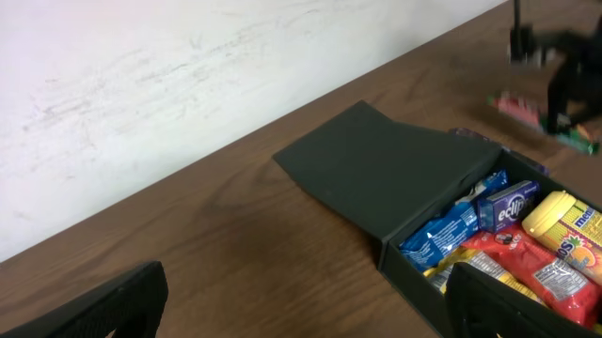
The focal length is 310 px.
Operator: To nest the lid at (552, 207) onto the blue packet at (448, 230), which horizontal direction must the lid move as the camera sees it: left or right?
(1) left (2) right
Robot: 1
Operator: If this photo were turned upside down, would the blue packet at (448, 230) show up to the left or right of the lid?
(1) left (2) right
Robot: 2
